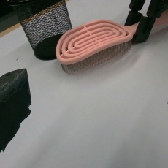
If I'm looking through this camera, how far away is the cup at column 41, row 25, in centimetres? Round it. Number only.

24

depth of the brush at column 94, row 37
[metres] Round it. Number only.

0.24

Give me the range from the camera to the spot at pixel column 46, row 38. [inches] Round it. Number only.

10

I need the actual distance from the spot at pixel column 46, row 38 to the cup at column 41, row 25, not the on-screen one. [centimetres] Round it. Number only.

2

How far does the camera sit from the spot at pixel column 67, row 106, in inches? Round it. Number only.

8

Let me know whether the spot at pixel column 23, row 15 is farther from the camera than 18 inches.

No

